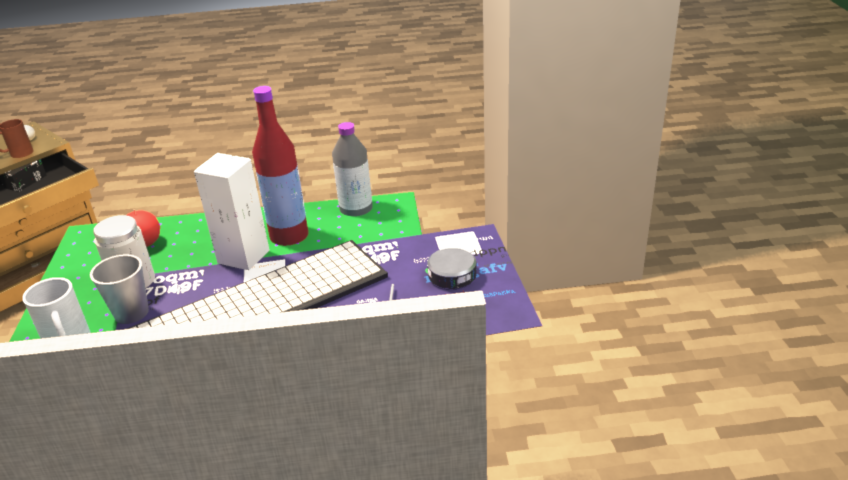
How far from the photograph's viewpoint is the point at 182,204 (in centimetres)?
319.3

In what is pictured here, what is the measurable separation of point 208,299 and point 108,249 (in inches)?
7.34

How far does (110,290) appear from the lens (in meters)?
1.212

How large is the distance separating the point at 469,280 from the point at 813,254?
6.219ft

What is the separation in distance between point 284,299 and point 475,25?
3.943m

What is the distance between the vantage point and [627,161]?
2.329 m

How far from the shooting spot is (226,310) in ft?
4.114

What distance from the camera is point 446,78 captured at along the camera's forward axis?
13.694 ft

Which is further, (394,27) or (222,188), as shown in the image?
(394,27)

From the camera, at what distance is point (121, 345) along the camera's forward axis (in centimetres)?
68.3

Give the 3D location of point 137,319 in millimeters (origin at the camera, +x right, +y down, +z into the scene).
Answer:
(-482, 134, 1268)

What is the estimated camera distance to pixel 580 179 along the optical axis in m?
2.347

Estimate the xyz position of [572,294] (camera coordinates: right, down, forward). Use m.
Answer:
(0.504, 0.185, 2.558)

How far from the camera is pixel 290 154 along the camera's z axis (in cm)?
134.8

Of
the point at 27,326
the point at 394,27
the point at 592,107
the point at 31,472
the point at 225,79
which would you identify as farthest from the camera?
the point at 394,27

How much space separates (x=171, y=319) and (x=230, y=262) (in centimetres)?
17.4

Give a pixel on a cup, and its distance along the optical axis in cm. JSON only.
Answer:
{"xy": [125, 292], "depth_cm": 122.3}

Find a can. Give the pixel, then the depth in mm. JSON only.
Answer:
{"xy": [452, 268], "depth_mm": 1287}

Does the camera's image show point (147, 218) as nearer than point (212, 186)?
No
